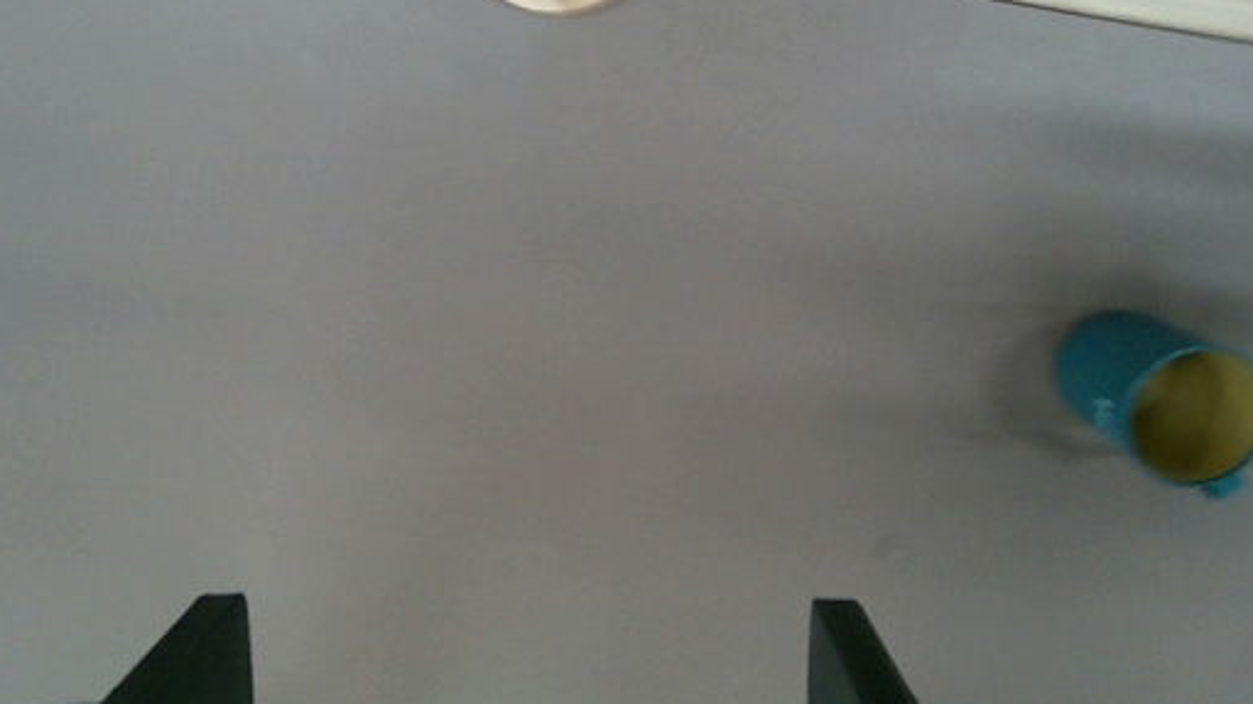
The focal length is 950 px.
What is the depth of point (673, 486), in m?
0.647
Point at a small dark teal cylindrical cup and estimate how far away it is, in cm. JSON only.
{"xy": [1183, 403], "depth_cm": 57.3}
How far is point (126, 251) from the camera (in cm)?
63.2
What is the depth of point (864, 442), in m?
0.633
